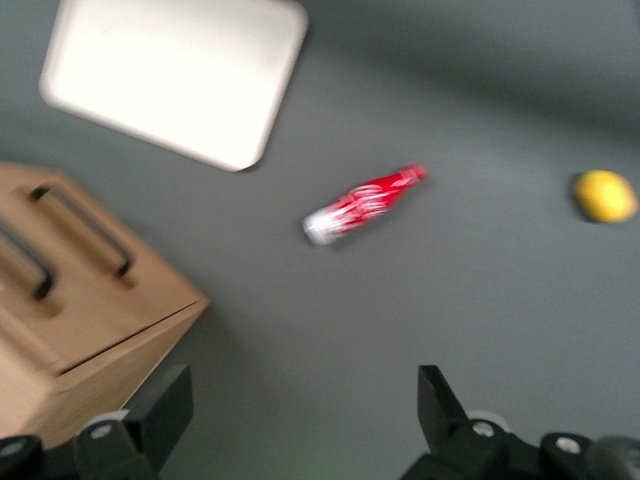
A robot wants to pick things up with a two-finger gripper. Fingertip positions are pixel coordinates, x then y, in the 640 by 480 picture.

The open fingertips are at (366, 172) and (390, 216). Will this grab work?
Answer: Yes

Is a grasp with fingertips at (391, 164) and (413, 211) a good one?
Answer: No

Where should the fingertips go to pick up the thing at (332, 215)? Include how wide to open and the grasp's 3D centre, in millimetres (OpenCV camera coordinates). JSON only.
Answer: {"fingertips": [[355, 181], [378, 220]], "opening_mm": 70, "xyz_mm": [66, -62, 606]}

